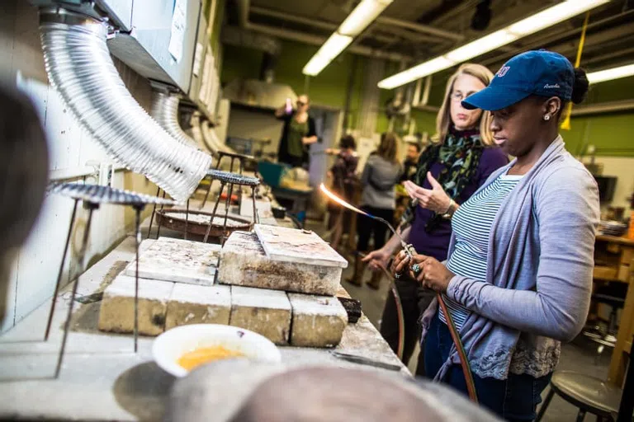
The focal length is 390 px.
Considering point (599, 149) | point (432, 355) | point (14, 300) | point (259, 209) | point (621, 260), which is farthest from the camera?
point (599, 149)

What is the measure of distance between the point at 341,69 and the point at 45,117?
8219 millimetres

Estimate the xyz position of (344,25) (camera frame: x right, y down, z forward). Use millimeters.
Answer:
(312, -2092, 4457)

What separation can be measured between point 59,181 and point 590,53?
758cm

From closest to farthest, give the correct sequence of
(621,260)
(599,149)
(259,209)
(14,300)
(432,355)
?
1. (14,300)
2. (432,355)
3. (259,209)
4. (621,260)
5. (599,149)

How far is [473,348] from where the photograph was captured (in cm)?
110

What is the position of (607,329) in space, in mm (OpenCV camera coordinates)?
(2876, 1174, 3914)

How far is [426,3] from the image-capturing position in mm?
6027

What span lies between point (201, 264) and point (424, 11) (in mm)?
6582

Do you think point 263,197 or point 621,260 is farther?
point 621,260

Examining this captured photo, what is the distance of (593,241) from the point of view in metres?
0.93

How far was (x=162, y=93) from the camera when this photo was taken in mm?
2180

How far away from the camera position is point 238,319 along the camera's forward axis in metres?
0.90

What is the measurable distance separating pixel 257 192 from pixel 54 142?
2.09 metres

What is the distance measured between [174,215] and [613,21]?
5783 millimetres

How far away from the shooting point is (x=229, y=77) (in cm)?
780

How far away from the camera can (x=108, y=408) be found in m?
0.62

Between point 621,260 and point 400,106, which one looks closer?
point 621,260

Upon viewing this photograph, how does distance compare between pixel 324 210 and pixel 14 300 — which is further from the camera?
pixel 324 210

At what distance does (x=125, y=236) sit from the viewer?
1.78 meters

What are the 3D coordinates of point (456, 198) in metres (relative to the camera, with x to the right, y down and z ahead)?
(0.59, -0.05, 1.68)

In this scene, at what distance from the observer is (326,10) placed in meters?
6.84

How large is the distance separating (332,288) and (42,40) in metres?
0.87
